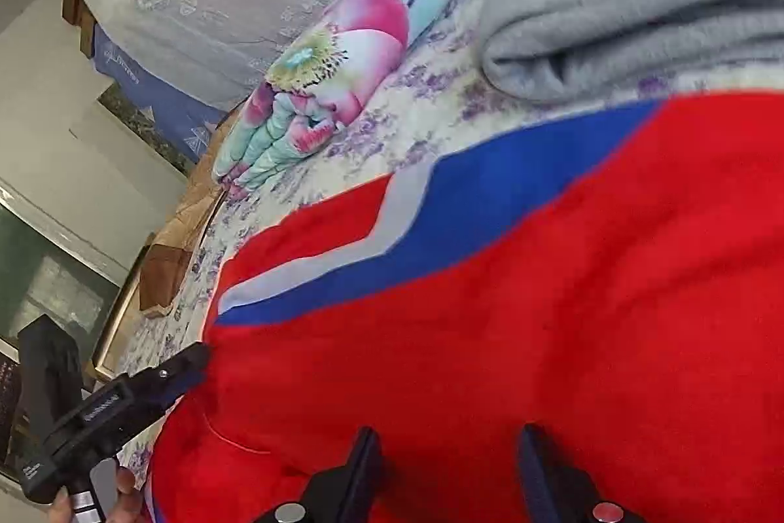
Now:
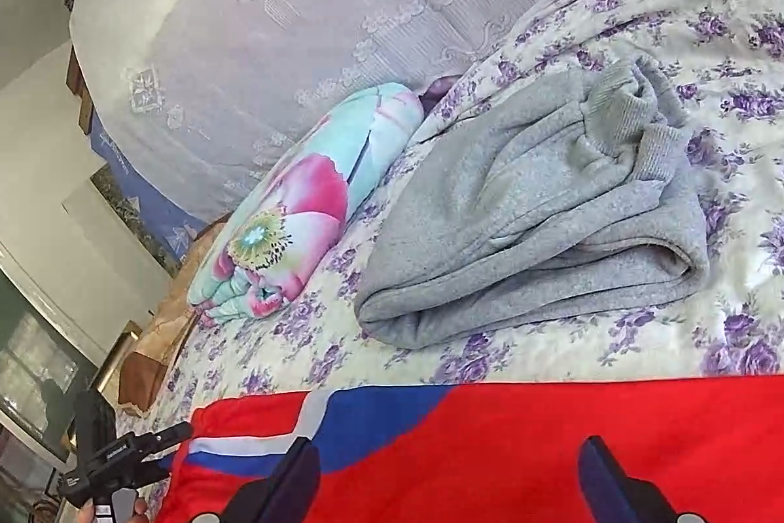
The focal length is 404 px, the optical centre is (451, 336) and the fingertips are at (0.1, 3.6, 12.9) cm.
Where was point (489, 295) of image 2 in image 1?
[661, 31]
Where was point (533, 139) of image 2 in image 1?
out of view
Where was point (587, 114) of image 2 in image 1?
out of view
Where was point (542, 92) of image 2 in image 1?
out of view
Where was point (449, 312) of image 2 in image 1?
[606, 53]
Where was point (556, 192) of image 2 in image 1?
out of view
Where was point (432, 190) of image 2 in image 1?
out of view
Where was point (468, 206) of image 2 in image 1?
out of view
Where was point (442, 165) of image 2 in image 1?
out of view
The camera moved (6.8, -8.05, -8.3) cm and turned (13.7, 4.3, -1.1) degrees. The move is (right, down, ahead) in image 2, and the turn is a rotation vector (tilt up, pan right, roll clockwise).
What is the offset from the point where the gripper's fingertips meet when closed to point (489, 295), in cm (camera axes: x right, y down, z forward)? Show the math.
Match in image 1: (661, 31)
Lens distortion: too large to triangulate
Depth ≈ 24.3 cm
Right of the camera = (x - centre x) * depth / focal length = (489 - 451) * 24.3 / 404 = 2.3 cm
Down from the camera = (y - centre y) * depth / focal length = (295 - 336) * 24.3 / 404 = -2.5 cm
From the fingertips = (right, down, depth) - fingertips = (2.3, -2.5, 24.3) - (0.1, 3.6, 12.9) = (2.2, -6.1, 11.4) cm
Is that point where the fingertips would close? no
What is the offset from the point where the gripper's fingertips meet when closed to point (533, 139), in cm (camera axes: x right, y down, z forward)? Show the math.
Match in image 1: out of view, so can't triangulate
Depth ≈ 24.0 cm
Right of the camera ≈ 5.4 cm
Down from the camera ≈ -13.0 cm
From the fingertips = (right, down, depth) - fingertips = (5.4, -13.0, 24.0) - (0.1, 3.6, 12.9) = (5.3, -16.6, 11.1) cm
Is that point where the fingertips would close? no
